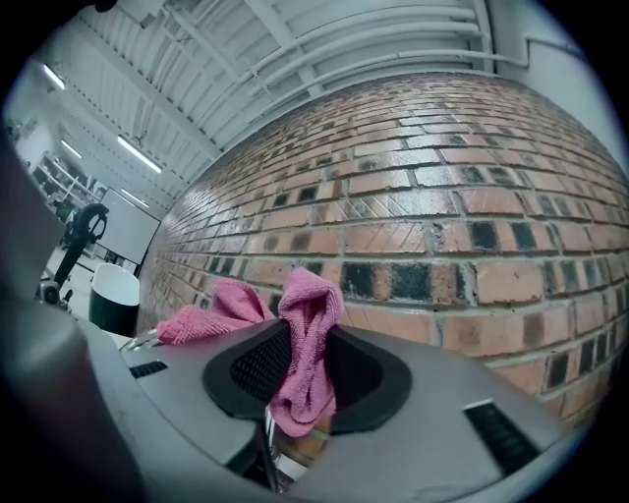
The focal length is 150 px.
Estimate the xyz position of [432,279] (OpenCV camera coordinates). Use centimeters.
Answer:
(14.6, 3.6, 14.6)

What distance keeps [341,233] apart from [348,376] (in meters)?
0.194

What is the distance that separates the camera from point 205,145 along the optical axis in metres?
1.657

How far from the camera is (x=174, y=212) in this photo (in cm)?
164.7

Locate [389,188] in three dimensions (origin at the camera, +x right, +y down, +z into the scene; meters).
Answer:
(0.136, -0.106, 0.227)

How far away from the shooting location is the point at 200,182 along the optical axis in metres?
1.418

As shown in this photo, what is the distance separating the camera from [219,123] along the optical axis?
1.440m

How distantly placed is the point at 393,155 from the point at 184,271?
30.89 inches

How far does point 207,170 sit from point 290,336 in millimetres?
2228

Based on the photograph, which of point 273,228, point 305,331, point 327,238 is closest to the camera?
point 305,331

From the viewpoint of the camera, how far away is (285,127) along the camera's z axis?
706 millimetres

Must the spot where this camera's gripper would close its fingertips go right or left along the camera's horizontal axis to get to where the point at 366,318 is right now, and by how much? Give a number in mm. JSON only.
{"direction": "right", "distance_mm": 75}

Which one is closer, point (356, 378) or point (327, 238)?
point (356, 378)

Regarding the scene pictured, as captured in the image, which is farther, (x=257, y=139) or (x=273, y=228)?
(x=257, y=139)

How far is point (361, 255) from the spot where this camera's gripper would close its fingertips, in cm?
13.3

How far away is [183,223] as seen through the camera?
89.1 cm

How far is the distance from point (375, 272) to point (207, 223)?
2.199 ft

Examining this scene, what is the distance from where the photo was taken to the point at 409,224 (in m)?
0.188

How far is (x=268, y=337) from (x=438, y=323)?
0.176 m

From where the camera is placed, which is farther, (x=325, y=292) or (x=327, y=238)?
(x=327, y=238)

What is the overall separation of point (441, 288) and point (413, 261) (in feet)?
0.156

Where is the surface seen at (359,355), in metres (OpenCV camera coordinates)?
(0.026, 0.056, 0.067)

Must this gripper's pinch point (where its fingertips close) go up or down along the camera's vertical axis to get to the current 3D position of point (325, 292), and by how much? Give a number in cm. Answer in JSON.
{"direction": "up", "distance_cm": 2.3}

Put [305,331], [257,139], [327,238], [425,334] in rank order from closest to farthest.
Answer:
[305,331] → [425,334] → [327,238] → [257,139]

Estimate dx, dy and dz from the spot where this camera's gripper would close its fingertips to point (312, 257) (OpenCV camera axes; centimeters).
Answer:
(1.0, -4.0, 13.5)

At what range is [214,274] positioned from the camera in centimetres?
36.6

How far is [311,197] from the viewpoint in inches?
12.10
